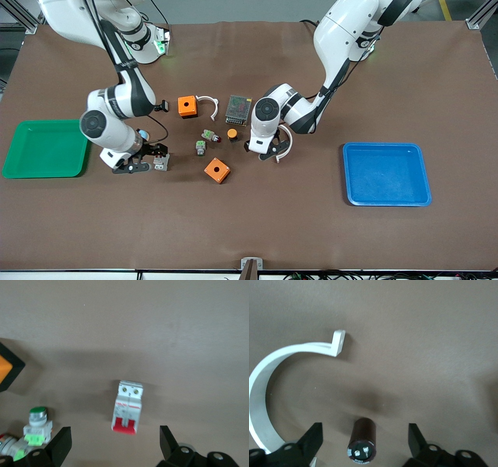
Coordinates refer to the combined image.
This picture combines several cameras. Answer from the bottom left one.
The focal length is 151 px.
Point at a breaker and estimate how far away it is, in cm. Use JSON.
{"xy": [128, 407], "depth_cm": 21.2}
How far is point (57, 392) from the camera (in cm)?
28.0
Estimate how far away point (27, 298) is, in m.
0.254
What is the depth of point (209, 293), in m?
0.237
